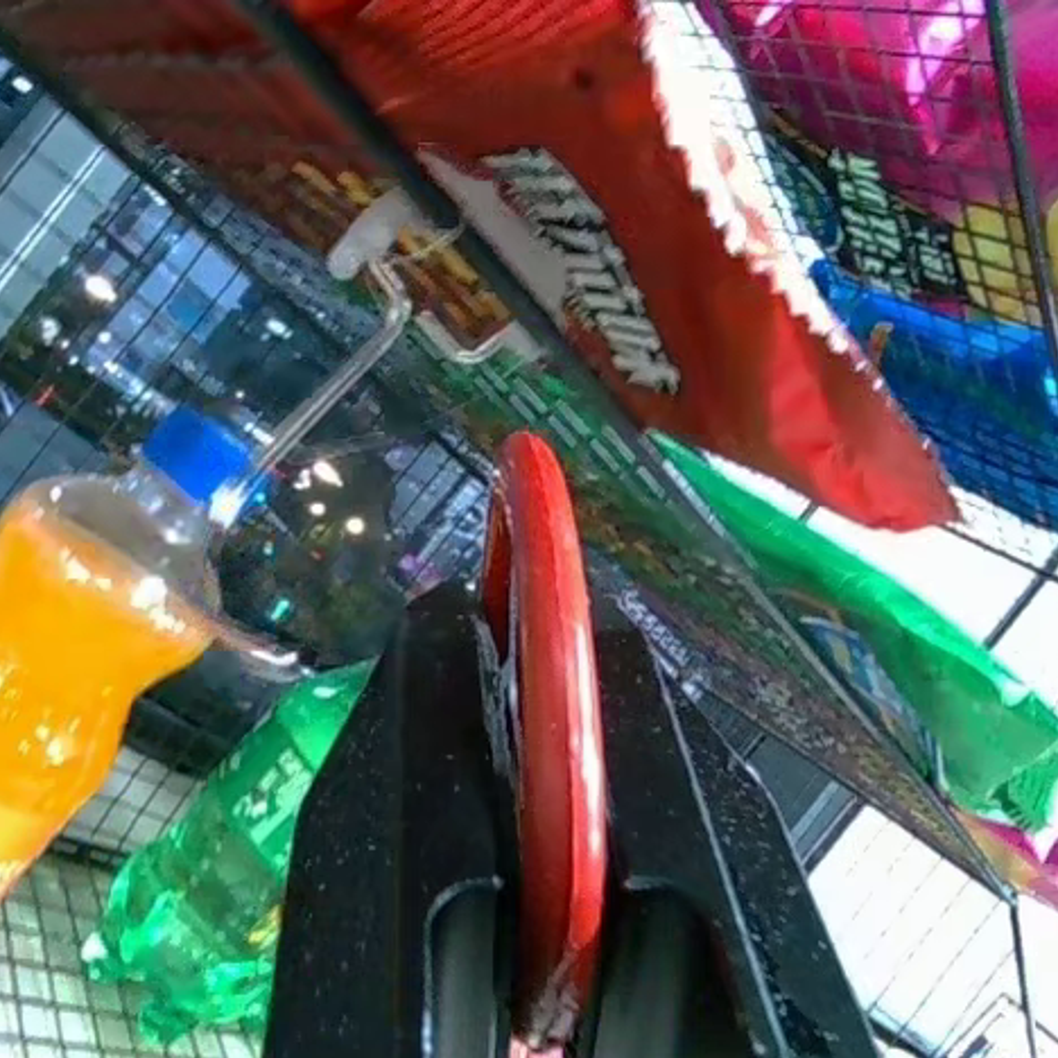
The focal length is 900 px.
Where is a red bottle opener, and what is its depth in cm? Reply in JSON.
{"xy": [552, 724], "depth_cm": 6.1}
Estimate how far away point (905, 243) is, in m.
0.280
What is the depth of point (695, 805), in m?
0.065
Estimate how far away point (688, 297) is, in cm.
8.9
